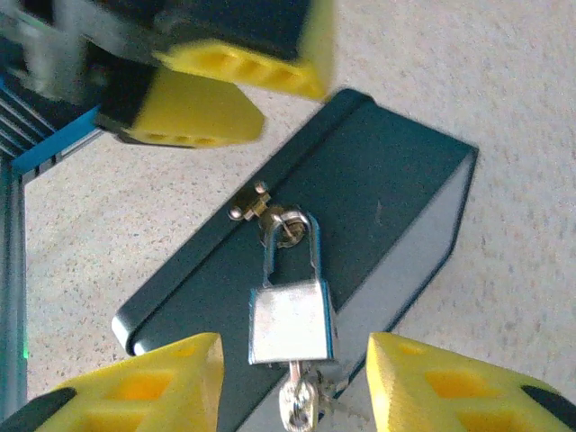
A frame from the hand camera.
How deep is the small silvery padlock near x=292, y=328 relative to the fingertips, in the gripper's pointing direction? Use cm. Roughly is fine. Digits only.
2
